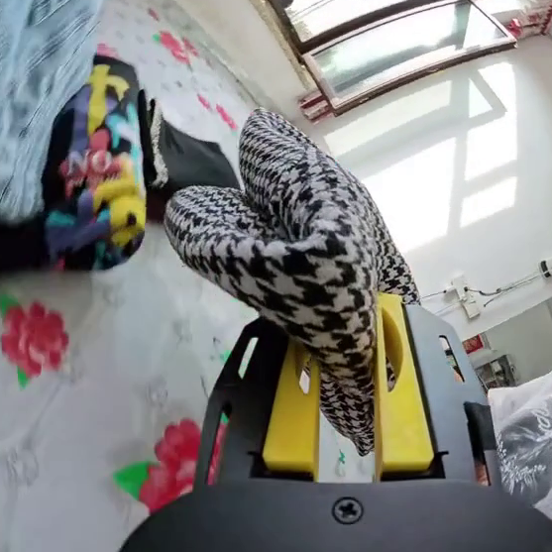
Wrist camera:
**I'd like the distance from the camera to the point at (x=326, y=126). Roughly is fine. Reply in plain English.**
It's about 2.1 metres away.

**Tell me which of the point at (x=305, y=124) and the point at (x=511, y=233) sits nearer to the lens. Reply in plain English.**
The point at (x=511, y=233) is closer.

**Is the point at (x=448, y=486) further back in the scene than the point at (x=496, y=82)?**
No.

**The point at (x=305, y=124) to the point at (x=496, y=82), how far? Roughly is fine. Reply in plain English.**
About 1.6 metres.

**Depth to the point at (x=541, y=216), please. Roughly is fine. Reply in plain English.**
Around 1.3 metres.

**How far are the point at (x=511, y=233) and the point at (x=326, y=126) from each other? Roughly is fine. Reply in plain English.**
The distance is about 1.6 metres.

